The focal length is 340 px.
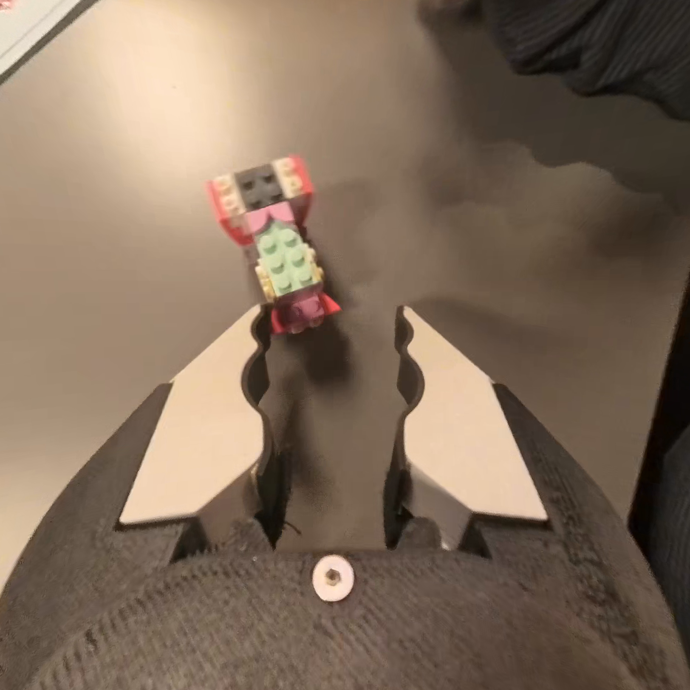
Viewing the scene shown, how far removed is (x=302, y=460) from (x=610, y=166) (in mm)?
219

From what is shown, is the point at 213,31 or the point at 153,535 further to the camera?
the point at 213,31

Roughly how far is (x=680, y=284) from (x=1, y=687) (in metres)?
0.266

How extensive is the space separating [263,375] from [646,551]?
0.278 m

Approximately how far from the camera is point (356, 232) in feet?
0.539

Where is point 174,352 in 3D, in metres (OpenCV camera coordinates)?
(-0.074, 0.003, 0.145)

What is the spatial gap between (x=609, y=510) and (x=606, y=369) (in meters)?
0.130

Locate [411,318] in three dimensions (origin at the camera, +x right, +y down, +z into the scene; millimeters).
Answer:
(23, -9, 123)

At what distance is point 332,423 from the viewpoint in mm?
148

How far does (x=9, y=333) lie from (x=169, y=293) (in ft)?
0.213

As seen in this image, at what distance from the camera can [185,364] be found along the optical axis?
0.476ft

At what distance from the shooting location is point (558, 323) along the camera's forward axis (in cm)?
16.9

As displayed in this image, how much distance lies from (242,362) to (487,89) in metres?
0.197

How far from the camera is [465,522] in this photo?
0.064m

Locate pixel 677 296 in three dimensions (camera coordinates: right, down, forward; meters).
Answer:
(0.169, -0.024, 0.178)

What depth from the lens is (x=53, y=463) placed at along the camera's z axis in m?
0.133

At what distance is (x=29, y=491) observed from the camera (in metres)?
0.130

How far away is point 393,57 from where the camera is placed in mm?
182

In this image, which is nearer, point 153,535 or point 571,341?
point 153,535

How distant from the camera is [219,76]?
0.169 metres

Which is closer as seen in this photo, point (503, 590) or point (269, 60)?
point (503, 590)
